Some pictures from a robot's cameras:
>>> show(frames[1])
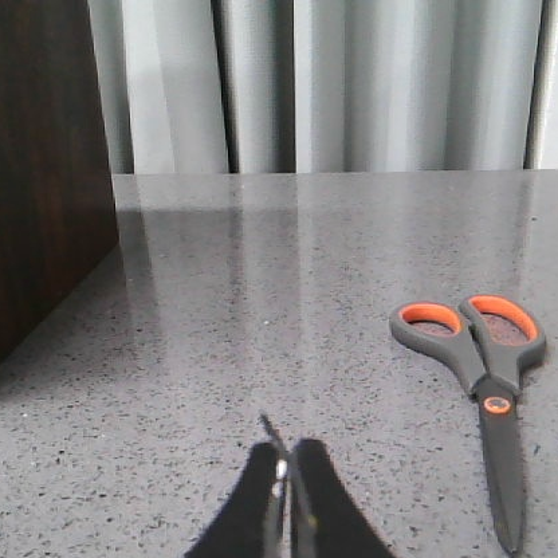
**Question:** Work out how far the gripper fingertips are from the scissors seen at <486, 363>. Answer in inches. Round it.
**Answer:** roughly 9in

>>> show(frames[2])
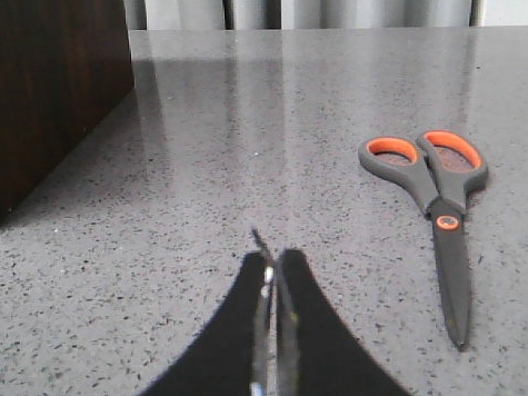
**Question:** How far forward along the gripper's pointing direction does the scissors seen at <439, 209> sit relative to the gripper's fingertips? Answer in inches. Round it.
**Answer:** roughly 6in

